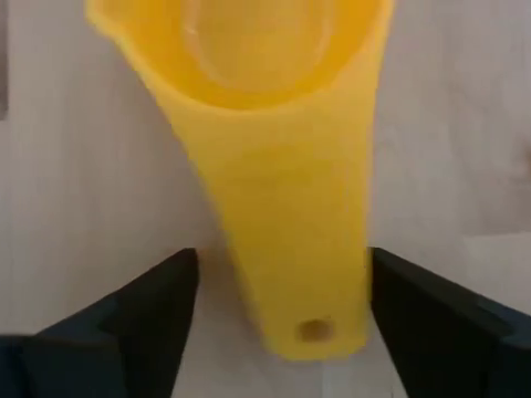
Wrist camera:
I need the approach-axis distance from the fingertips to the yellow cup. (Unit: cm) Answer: 1.5 cm
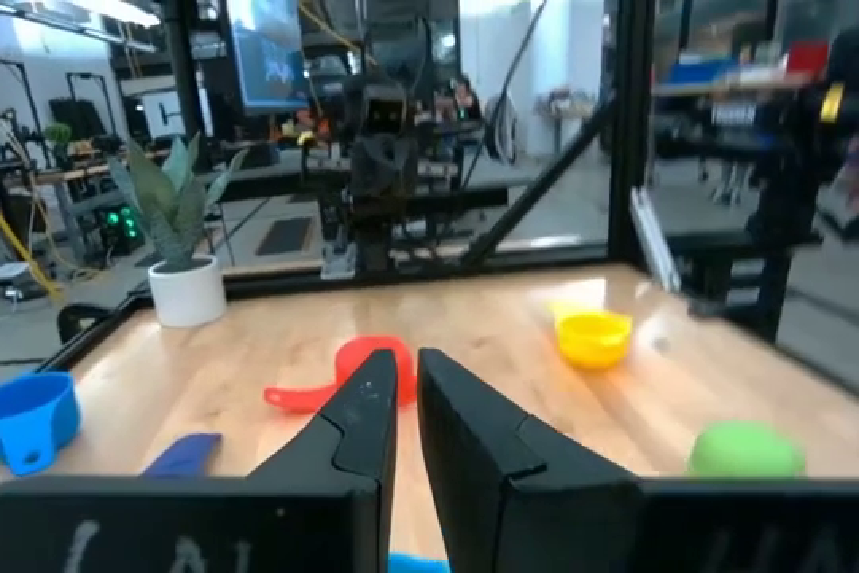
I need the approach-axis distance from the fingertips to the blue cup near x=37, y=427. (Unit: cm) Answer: 24.6 cm
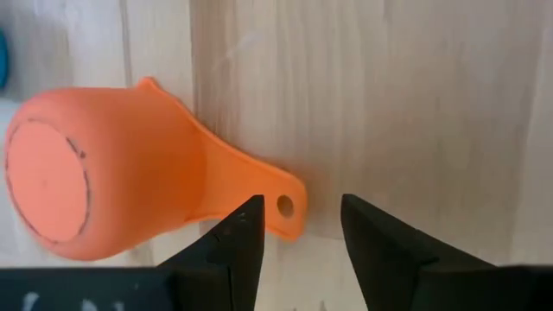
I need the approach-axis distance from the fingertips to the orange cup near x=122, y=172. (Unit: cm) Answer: 0.7 cm
